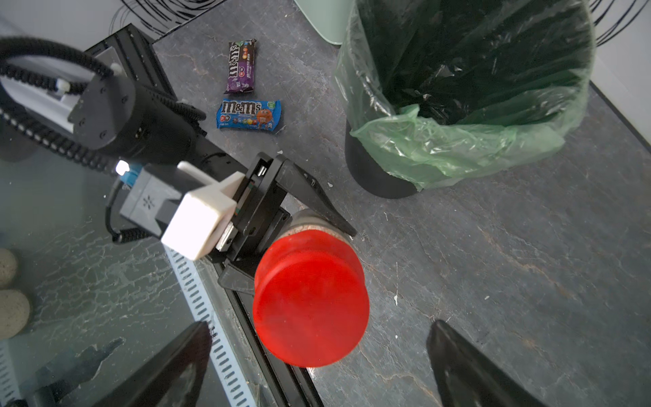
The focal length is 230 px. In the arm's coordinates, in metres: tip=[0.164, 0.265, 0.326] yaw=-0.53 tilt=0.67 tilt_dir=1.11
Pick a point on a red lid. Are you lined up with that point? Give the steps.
Red lid: at (310, 300)
Going straight down, the gripper lands at: (323, 316)
Error right in the image: about -0.007 m
Error up in the image: about 0.008 m
Image right, in the arm's axes = (cos(yaw), sin(yaw)) = (cos(-0.53), sin(-0.53)) = (0.863, -0.506)
Image up, in the arm's axes = (-sin(yaw), cos(yaw)) = (0.506, 0.863)
Move = error right * image right + error up * image up = -0.007 * (0.863, -0.506) + 0.008 * (0.506, 0.863) = (-0.002, 0.010) m
New position = tip + move = (0.164, 0.265) + (-0.002, 0.010) = (0.162, 0.275) m
Distance to move = sqrt((-0.002)^2 + 0.010^2) = 0.010 m
Lined up (within 0.02 m)? 0.010 < 0.02, so yes
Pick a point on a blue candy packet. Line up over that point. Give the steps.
Blue candy packet: at (256, 115)
Going straight down, the gripper lands at: (323, 316)
Error right in the image: about -0.144 m
Error up in the image: about 0.279 m
Image right, in the arm's axes = (cos(yaw), sin(yaw)) = (cos(-0.53), sin(-0.53)) = (0.863, -0.506)
Image up, in the arm's axes = (-sin(yaw), cos(yaw)) = (0.506, 0.863)
Move = error right * image right + error up * image up = -0.144 * (0.863, -0.506) + 0.279 * (0.506, 0.863) = (0.017, 0.314) m
New position = tip + move = (0.164, 0.265) + (0.017, 0.314) = (0.181, 0.579) m
Distance to move = sqrt(0.017^2 + 0.314^2) = 0.314 m
Lined up before moving (within 0.02 m)? 0.314 >= 0.02, so no
